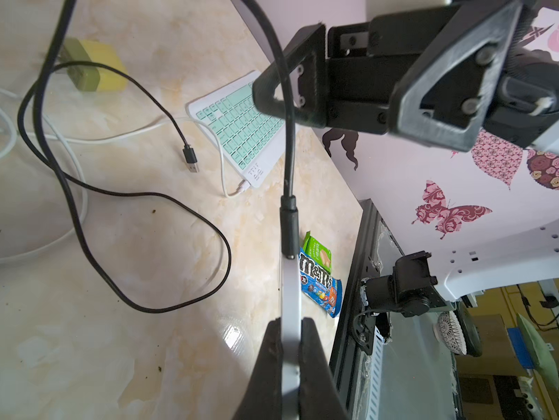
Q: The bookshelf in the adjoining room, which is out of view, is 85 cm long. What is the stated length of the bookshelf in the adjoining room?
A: 85 cm
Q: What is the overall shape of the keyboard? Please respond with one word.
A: Rectangular
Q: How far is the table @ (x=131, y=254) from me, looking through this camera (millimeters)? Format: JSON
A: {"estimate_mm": 227}
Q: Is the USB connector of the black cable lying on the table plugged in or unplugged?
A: Unplugged
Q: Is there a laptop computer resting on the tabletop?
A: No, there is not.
